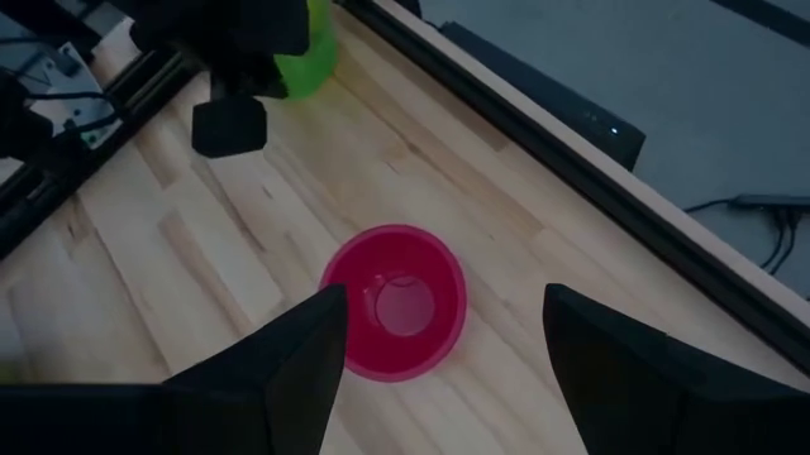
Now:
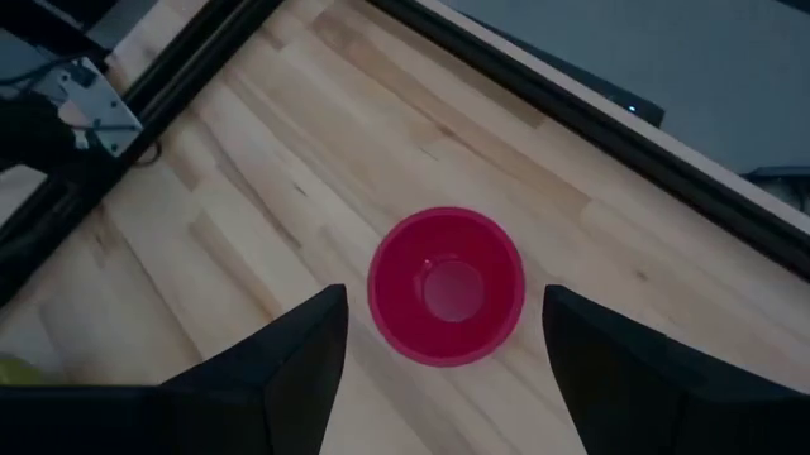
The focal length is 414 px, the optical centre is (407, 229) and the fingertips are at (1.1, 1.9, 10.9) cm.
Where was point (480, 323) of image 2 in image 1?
[426, 339]
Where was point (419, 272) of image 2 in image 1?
[372, 285]
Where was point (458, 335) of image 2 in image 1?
[406, 350]
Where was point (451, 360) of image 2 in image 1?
[396, 376]
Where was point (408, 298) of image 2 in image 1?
[360, 311]
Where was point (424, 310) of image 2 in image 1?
[375, 324]
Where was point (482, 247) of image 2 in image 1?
[431, 266]
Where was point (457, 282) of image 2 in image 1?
[409, 297]
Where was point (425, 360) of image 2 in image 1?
[372, 375]
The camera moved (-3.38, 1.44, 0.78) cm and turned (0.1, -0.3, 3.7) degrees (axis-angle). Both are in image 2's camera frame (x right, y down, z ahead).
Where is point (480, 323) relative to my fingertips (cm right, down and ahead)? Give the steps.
Match in image 1: (426, 339)
Lens distortion: small
Corrected for the turn = (426, 339) rotated by (-0.1, 0.3, -3.7) degrees = (435, 338)
Disparity in x = 435 - 480 = -45 px
Pixels from centre = 435 - 407 = 28 px
Depth = (focal length × move right - pixels from centre × move ahead) / disparity = (414 × (-3.38) - 28 × 0.78) / (-45) = (-1399.32 - 21.84) / (-45) = -1421.16 / (-45) = 31.6 cm
Right of the camera = (x - centre x) × depth / focal length = (480 - 407) × 31.6 / 414 = 5.6 cm
Down from the camera = (y - centre y) × depth / focal length = (323 - 229) × 31.6 / 414 = 7.2 cm
Offset = (right, down, depth) - fingertips = (5.6, 7.2, 31.6) - (1.1, 1.9, 10.9) = (4.5, 5.3, 20.7) cm
Would closing now pinch that exact spot? no
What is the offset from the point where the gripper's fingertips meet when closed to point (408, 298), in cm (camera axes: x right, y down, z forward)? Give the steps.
Match in image 1: (360, 311)
Lens distortion: small
Corrected for the turn = (360, 311) rotated by (-0.1, 0.3, -3.7) degrees = (368, 314)
Disparity in x = 368 - 408 = -40 px
Pixels from centre = 368 - 407 = -39 px
Depth = (focal length × move right - pixels from centre × move ahead) / disparity = (414 × (-3.38) - (-39) × 0.78) / (-40) = (-1399.32 - (-30.42)) / (-40) = -1368.9 / (-40) = 34.2 cm
Right of the camera = (x - centre x) × depth / focal length = (408 - 407) × 34.2 / 414 = 0.1 cm
Down from the camera = (y - centre y) × depth / focal length = (298 - 229) × 34.2 / 414 = 5.7 cm
Offset = (right, down, depth) - fingertips = (0.1, 5.7, 34.2) - (1.1, 1.9, 10.9) = (-1.0, 3.8, 23.3) cm
Would closing now pinch that exact spot? no
